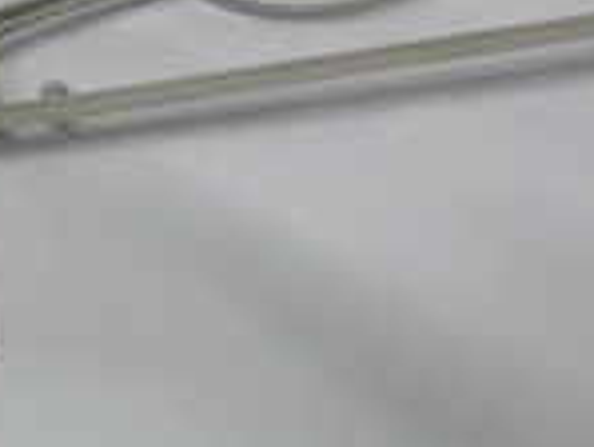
> What's the range from the camera to the spot at <428, 241>? Reply in plain English.
It's roughly 0.268 m from the lens.
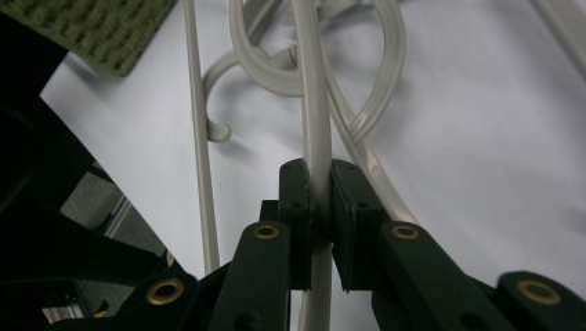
> What's the range from the camera to the spot at <279, 48>? Reply in plain English.
It's roughly 0.204 m from the lens.
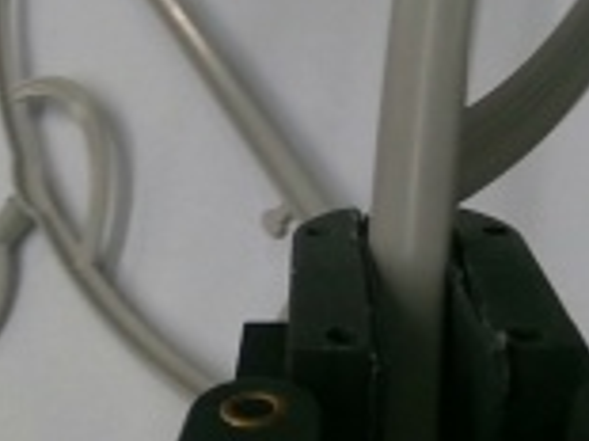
> What's the range from the camera to the spot at <214, 268>? Reply in plain English.
It's roughly 0.277 m from the lens.
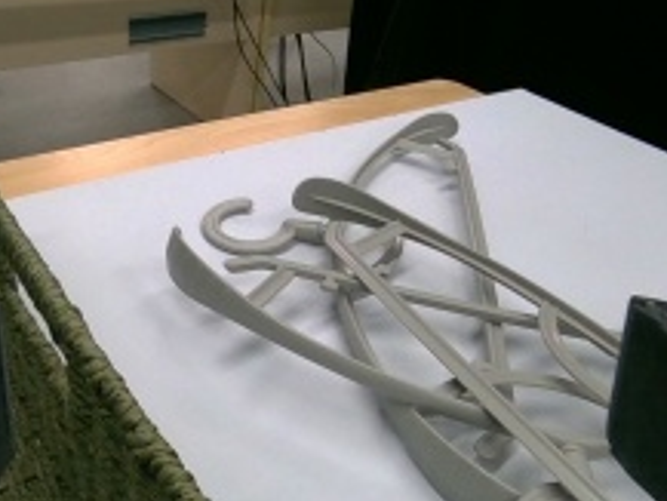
> What's the range from the camera to the spot at <96, 228>? Reply in plain English.
It's roughly 0.423 m from the lens.
